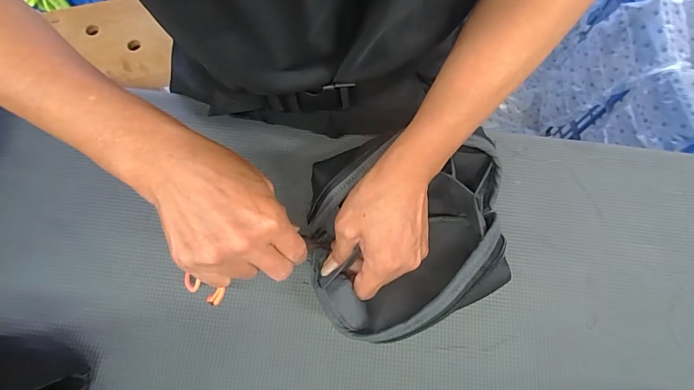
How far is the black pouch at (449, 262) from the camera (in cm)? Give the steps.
Edges: (399, 132), (399, 340)
Real span: about 16.8 cm
Span in pixels = 340 - 132 = 208 px
Focal length: about 380 px
Depth = focal length * real span / span in pixels = 380 * 16.8 / 208 = 30.7 cm
